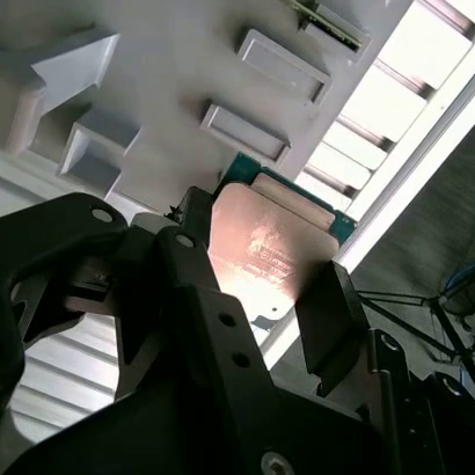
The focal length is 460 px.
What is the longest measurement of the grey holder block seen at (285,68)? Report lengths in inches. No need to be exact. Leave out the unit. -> 2
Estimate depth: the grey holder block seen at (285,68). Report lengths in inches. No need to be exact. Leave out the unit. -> 11
